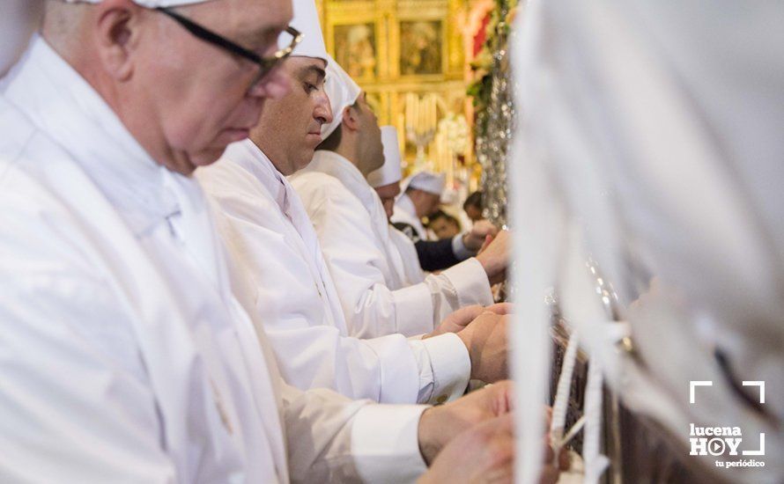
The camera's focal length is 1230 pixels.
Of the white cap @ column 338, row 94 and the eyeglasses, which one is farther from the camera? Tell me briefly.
The white cap sits farther back.
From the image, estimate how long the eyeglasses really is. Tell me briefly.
It comes to about 0.5 ft.
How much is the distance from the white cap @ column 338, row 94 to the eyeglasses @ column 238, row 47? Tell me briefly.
Approximately 4.2 ft.
